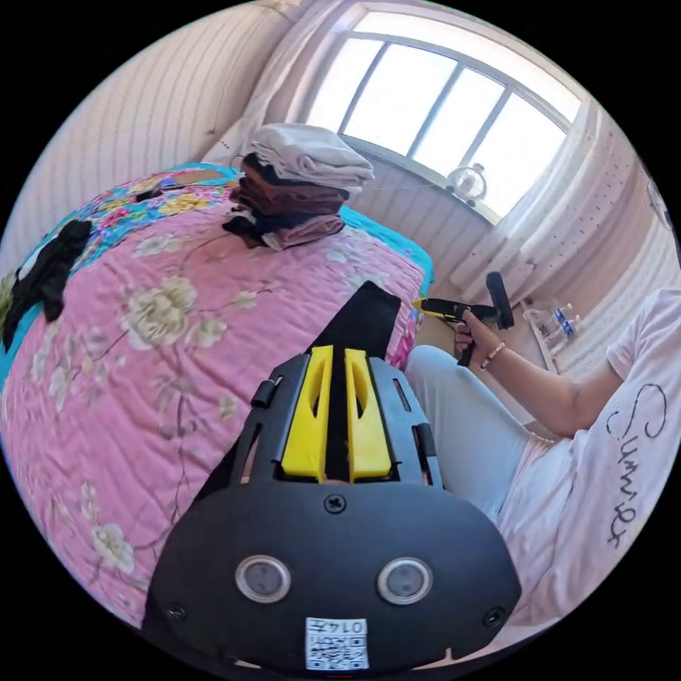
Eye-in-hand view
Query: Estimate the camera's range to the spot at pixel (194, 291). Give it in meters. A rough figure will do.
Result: 0.33 m
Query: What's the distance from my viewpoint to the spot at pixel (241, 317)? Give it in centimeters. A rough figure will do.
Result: 33 cm
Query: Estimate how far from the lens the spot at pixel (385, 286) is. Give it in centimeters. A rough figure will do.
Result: 54 cm
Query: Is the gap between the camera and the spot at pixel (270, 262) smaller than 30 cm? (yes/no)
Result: no
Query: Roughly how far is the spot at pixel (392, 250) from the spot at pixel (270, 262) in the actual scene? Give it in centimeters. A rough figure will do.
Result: 50 cm
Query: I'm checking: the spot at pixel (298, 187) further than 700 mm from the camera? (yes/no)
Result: no
